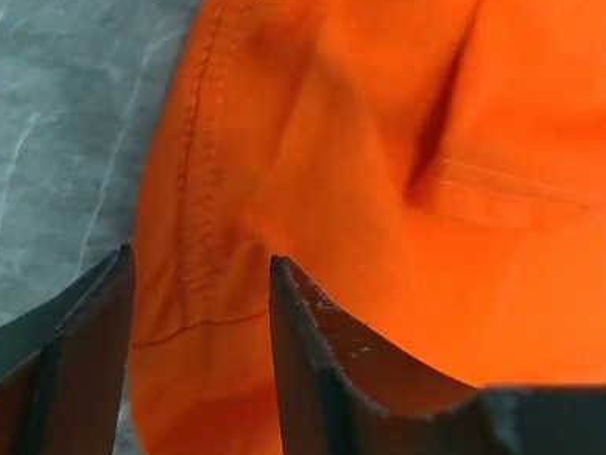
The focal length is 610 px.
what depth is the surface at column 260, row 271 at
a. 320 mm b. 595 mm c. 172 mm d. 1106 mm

c.

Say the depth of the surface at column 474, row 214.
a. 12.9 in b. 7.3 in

b.

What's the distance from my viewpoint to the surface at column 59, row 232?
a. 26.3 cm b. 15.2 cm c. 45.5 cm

b.

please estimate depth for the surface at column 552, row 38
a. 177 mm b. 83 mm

a.

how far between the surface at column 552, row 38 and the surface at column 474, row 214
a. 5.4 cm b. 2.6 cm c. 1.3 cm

a.

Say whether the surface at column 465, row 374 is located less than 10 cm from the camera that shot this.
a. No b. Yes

a.

